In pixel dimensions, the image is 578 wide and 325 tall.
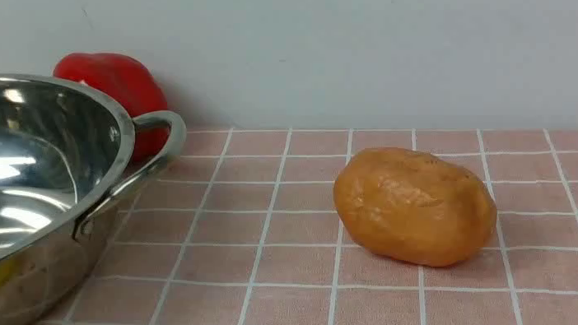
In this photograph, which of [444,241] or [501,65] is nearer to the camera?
[444,241]

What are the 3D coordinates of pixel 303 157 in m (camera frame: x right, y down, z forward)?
(0.010, -0.003, 0.513)

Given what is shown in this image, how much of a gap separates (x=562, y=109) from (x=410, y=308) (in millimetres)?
243

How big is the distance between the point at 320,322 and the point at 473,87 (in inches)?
9.85

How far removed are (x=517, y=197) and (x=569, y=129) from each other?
0.357 feet

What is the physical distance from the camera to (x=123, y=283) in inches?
15.59

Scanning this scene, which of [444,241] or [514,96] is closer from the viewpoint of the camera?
[444,241]

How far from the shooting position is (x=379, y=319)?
358 mm

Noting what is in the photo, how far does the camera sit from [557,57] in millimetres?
518

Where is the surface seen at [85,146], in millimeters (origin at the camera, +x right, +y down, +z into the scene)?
(-118, -9, 429)

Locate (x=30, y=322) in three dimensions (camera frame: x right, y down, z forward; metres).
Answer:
(-0.127, 0.079, 0.358)

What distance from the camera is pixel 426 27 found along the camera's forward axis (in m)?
0.52

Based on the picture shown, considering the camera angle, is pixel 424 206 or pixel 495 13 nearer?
pixel 424 206

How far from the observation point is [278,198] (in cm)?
46.6

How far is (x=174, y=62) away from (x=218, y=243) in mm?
189

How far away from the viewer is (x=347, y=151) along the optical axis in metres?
0.52

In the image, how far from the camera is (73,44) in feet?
1.86

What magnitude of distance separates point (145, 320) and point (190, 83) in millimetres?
246

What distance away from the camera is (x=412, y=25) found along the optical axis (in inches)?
20.52

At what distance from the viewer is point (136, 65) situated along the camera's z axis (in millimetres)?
527

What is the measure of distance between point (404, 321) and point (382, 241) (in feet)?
0.15
